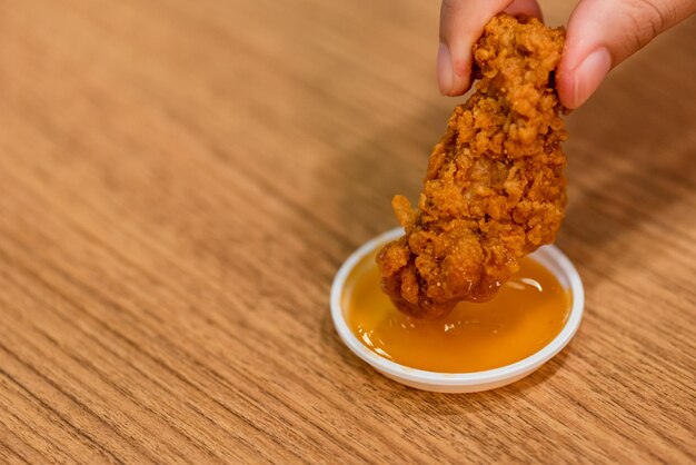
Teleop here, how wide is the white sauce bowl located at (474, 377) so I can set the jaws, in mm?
approx. 64 mm
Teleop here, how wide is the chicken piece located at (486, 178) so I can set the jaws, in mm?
approx. 37 mm
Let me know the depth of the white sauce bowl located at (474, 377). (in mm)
approx. 350 mm
